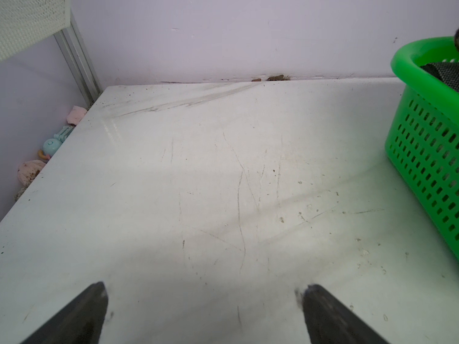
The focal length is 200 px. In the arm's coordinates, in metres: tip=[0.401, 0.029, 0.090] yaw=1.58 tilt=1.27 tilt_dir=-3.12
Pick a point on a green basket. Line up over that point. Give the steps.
Green basket: pixel (444, 145)
Where the gripper would land: (216, 332)
Offset right in the picture ≈ 0.188 m
Offset up in the picture ≈ 0.099 m
Picture right, in the arm's axes = (cos(yaw), sin(yaw)) = (cos(1.58), sin(1.58)) = (-0.009, 1.000)
Picture up, in the arm's axes = (-sin(yaw), cos(yaw)) = (-1.000, -0.009)
Move = offset right × picture right + offset up × picture up = 0.188 × (-0.009, 1.000) + 0.099 × (-1.000, -0.009) = (-0.101, 0.187) m
New position = tip + move = (0.401, 0.029) + (-0.101, 0.187) = (0.300, 0.216) m
Distance to move = √((-0.101)² + 0.187²) = 0.213 m
Lined up before moving (within 0.02 m)? 0.213 ≥ 0.02, so no
